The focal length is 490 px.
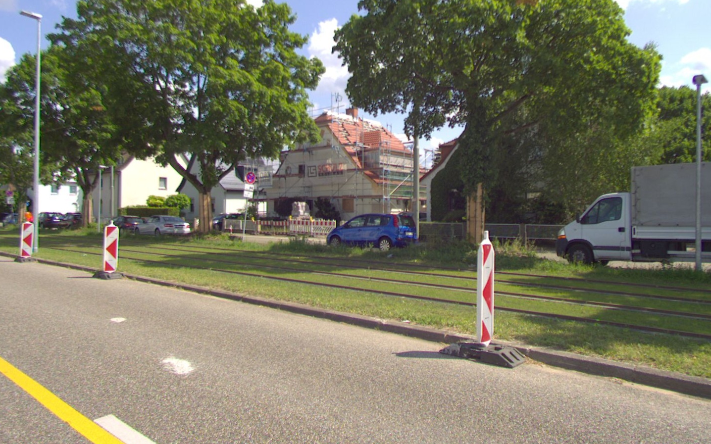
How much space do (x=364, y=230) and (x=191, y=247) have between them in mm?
9002

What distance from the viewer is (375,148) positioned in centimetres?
3878

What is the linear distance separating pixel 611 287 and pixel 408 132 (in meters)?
10.4

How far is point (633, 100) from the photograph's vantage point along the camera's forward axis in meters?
13.5

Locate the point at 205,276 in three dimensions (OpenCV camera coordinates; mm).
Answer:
(-3575, 1266, 11889)

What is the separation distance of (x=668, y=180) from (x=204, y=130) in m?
19.2

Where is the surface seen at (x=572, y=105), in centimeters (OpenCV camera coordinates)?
(621, -325, 1395)

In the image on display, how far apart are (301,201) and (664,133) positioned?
2699 centimetres

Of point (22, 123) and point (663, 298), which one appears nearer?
point (663, 298)

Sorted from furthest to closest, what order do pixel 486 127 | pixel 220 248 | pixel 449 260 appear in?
pixel 220 248, pixel 486 127, pixel 449 260

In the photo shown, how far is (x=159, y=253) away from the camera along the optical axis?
65.2 ft

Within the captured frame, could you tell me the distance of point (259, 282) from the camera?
10999 millimetres

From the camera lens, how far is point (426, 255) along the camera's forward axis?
1576 cm

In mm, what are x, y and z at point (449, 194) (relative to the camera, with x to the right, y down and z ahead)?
(5767, -1629, 30219)

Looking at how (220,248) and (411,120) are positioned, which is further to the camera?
(220,248)

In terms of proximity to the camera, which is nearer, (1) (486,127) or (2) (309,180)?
(1) (486,127)

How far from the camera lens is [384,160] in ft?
127

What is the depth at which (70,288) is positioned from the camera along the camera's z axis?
982 cm

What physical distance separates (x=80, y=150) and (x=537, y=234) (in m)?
38.0

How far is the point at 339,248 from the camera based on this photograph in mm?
19257

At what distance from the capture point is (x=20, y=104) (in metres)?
37.3

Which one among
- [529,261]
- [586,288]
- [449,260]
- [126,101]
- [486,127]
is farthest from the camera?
[126,101]

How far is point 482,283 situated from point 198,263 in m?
8.95
